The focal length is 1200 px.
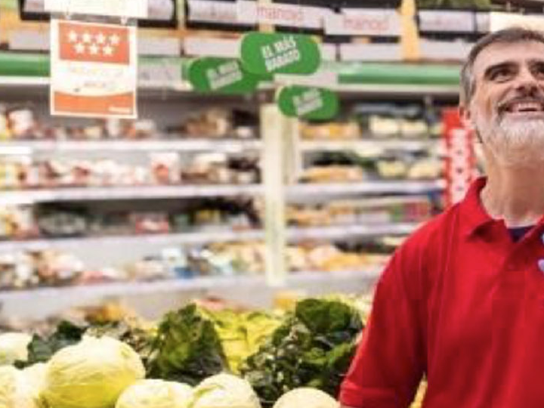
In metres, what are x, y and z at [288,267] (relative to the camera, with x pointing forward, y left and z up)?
(8.78, -0.12, -0.47)

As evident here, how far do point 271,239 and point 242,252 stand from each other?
0.78 feet

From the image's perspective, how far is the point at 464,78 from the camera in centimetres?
248

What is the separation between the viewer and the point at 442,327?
2.26 m

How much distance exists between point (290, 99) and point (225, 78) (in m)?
0.53

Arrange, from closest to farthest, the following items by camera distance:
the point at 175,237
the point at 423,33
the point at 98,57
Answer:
the point at 98,57 < the point at 423,33 < the point at 175,237

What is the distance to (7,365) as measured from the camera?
356cm

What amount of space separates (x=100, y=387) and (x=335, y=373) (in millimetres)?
656

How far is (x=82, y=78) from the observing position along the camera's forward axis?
4.28 m

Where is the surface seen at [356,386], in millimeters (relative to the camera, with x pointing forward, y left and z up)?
(2420, -171, -370)

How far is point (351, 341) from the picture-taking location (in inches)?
132

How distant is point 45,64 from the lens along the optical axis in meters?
5.92

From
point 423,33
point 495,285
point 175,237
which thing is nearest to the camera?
point 495,285

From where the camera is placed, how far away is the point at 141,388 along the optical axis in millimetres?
2858

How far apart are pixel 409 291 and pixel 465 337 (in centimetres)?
18

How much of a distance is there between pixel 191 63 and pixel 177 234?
10.1ft

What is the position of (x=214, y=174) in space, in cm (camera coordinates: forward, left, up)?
(852, 41, 21)

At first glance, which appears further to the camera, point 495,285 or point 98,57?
point 98,57

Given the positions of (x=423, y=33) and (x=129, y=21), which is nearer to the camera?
(x=129, y=21)

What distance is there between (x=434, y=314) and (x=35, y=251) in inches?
234

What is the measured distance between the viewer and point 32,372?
124 inches

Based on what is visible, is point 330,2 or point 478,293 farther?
point 330,2

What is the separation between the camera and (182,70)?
19.3 feet
